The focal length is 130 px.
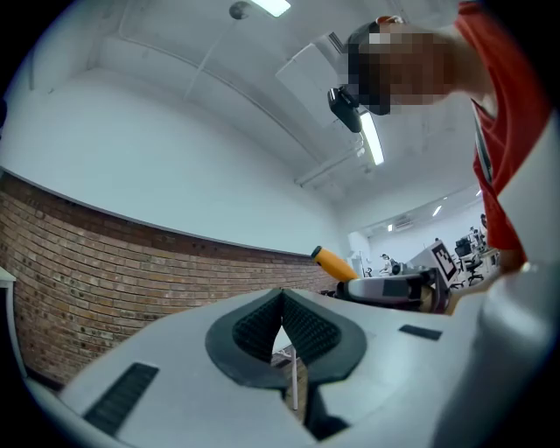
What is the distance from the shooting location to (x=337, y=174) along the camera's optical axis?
2.929 metres

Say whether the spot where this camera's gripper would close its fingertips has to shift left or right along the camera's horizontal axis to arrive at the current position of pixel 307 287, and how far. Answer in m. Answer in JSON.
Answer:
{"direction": "right", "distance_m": 0.430}

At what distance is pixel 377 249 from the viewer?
4.611m

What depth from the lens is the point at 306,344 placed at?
6.5 cm

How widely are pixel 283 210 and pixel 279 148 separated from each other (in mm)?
1223

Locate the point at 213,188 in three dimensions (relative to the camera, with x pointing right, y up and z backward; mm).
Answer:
(-659, 346, -1195)

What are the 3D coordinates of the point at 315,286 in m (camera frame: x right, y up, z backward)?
(0.617, -1.107, -2.154)

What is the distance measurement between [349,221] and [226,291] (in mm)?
3374

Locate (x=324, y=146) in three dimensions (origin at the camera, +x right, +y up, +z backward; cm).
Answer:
(88.4, 155.7, -237.3)

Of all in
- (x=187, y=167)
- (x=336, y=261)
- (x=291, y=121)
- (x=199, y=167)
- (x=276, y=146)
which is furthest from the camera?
(x=276, y=146)

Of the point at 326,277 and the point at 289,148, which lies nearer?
the point at 289,148

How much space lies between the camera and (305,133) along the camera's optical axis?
6.931ft

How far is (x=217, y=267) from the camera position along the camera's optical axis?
1.114 meters

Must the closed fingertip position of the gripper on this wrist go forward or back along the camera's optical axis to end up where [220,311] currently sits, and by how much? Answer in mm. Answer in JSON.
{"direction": "back", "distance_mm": 46}

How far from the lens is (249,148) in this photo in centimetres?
184.2

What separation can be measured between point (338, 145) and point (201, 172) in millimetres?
2523

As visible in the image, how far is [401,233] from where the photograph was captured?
13.503 feet

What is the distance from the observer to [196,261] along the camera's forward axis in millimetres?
994

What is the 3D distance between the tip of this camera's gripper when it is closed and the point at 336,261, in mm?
83

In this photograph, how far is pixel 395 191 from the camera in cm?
262.9

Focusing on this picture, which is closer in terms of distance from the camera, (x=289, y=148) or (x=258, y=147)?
(x=258, y=147)

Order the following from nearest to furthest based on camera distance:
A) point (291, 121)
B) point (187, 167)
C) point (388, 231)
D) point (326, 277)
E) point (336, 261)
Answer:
point (336, 261), point (187, 167), point (291, 121), point (326, 277), point (388, 231)

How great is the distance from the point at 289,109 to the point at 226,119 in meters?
0.994

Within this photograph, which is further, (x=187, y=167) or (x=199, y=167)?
(x=199, y=167)

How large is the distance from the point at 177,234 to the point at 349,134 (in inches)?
118.96

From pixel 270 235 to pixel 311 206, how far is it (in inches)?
56.87

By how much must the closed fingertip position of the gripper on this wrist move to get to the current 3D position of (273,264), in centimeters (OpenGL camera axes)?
(-9.5, -46.8, -152.1)
